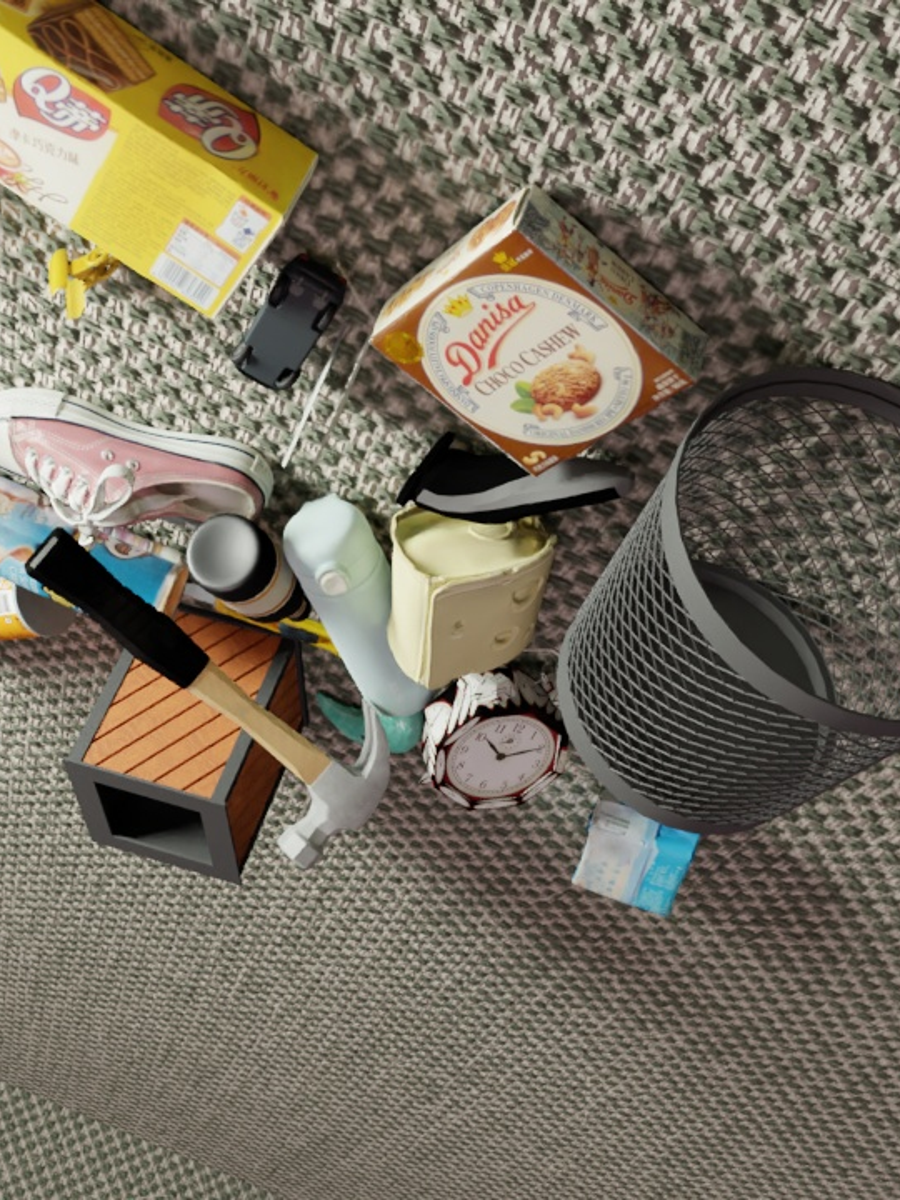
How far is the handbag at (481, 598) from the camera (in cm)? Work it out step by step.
Edges: (434, 512), (434, 690)
Actual size across the line of sight ≈ 12.6 cm
Size in pixels = 690 - 512 = 178 px
Focal length ≈ 1530 px
Depth = focal length × actual size / size in pixels = 1530 × 12.6 / 178 = 108.3 cm
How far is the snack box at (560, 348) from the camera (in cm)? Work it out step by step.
Edges: (440, 253), (633, 418)
Actual size across the line of sight ≈ 15.1 cm
Size in pixels = √((633 - 440)² + (418 - 253)²) = 254 px
Depth = focal length × actual size / size in pixels = 1530 × 15.1 / 254 = 91.0 cm
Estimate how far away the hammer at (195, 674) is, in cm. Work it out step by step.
Edges: (57, 528), (334, 835)
Actual size across the line of sight ≈ 31.2 cm
Size in pixels = √((334 - 57)² + (835 - 528)²) = 413 px
Depth = focal length × actual size / size in pixels = 1530 × 31.2 / 413 = 115.6 cm
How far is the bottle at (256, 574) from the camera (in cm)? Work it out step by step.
Edges: (194, 531), (309, 616)
Actual size across the line of sight ≈ 10.8 cm
Size in pixels = √((309 - 194)² + (616 - 531)²) = 143 px
Depth = focal length × actual size / size in pixels = 1530 × 10.8 / 143 = 115.6 cm
